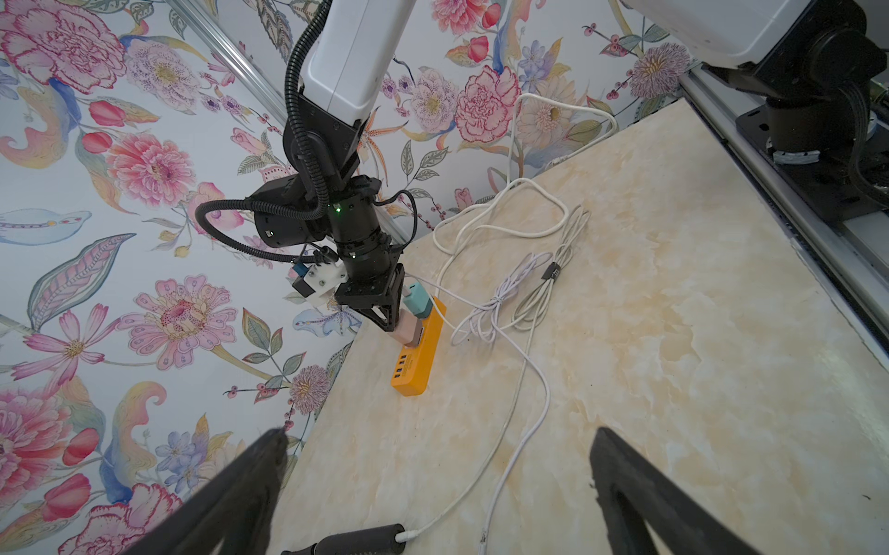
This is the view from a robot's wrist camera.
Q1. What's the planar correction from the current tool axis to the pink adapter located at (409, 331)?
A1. left 0.048 meters / down 0.211 meters

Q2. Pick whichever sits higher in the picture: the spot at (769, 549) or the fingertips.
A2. the fingertips

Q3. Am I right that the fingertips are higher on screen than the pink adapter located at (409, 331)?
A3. no

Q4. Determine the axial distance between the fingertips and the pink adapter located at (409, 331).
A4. approx. 0.331 meters

